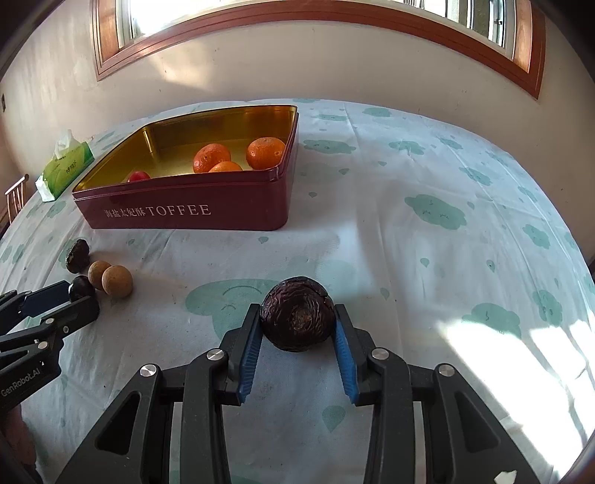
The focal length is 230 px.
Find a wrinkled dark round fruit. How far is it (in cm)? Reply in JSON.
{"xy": [298, 319], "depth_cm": 10.3}
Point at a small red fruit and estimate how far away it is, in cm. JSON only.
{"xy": [137, 175], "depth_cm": 18.9}
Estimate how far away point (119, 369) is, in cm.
9.9
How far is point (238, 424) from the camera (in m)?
0.088
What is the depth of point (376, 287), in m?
0.137
